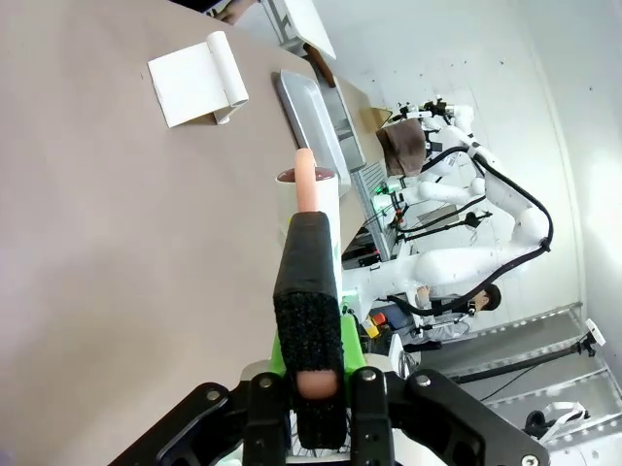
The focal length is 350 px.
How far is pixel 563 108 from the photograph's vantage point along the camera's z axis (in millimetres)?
2727

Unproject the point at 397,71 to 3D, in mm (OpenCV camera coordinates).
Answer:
(943, -2145, 3731)

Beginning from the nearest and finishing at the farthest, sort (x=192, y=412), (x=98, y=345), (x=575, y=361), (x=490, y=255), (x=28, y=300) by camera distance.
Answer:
(x=192, y=412) < (x=28, y=300) < (x=98, y=345) < (x=490, y=255) < (x=575, y=361)

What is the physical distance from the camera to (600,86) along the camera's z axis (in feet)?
6.081

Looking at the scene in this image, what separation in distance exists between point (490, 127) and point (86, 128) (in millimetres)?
4119

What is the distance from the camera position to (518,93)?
323.2cm

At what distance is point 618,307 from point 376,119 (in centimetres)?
285.1

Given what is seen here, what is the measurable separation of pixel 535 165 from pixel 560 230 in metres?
0.821

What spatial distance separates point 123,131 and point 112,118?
2.1cm

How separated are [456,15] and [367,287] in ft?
12.527

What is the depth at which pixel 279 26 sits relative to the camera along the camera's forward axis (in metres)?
1.441

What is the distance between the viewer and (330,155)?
1.065 m

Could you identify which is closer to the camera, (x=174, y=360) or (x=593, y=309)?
(x=174, y=360)

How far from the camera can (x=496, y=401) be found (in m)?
3.002

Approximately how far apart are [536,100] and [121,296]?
167.55 inches

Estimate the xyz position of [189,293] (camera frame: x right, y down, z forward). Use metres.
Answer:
(-0.150, 0.049, 0.387)

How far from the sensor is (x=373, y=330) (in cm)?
127.8

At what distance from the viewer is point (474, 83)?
134.74 inches

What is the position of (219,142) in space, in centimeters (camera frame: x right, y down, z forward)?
(-15.3, -17.0, 51.2)

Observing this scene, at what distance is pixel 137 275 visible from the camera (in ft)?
1.062

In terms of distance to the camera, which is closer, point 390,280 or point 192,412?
point 192,412

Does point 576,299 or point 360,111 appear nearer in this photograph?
point 360,111

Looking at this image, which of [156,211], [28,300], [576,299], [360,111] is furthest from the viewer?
[576,299]
